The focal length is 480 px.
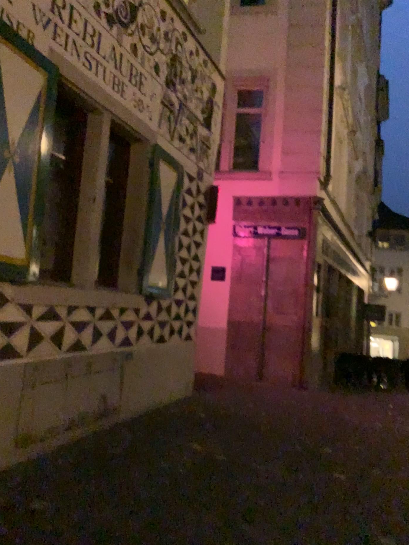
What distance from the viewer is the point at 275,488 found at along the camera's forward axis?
3.40 m

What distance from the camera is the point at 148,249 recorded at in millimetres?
4924

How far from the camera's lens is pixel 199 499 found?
3.05m

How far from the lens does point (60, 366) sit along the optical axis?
378cm

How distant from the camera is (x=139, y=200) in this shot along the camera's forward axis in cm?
491

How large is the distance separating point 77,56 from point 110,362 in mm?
2703

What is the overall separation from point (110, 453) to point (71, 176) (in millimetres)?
2337

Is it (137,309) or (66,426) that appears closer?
(66,426)

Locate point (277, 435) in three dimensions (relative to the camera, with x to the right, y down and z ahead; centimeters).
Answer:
(74, 166, 486)

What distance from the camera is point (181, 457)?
382 centimetres

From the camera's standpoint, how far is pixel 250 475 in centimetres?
357

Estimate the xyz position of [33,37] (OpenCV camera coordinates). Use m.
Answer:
(-1.19, -1.65, 3.29)

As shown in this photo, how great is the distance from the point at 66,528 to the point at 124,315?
93.2 inches

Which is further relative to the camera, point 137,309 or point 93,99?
point 137,309

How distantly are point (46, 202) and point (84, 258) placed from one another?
2.79ft

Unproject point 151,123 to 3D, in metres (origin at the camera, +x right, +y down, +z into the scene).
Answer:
(-0.55, -1.52, 4.83)

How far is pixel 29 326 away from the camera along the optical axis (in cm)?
341

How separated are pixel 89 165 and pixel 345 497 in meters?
3.37

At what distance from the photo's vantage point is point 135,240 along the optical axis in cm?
489

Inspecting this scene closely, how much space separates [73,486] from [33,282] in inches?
54.3
